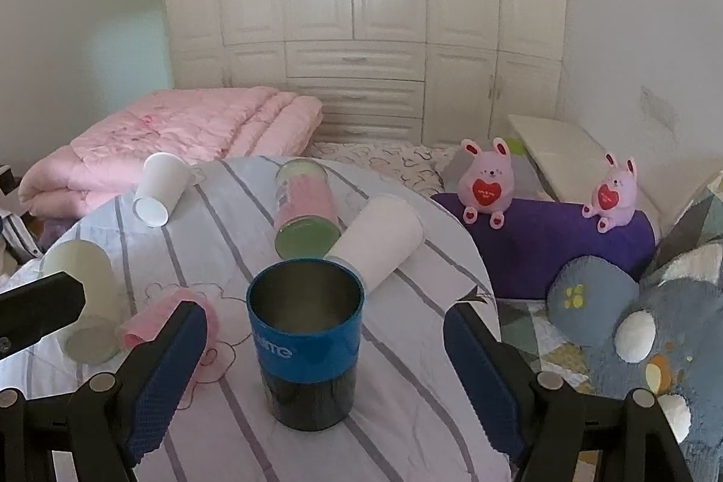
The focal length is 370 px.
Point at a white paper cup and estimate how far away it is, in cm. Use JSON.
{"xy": [384, 235], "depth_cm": 32.8}
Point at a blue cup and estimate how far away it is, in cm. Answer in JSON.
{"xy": [305, 304], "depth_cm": 22.3}
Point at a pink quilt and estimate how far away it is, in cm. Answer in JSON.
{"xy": [202, 124], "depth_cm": 127.8}
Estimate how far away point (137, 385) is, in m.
0.071
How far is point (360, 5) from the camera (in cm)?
174.9
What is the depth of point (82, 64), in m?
2.193
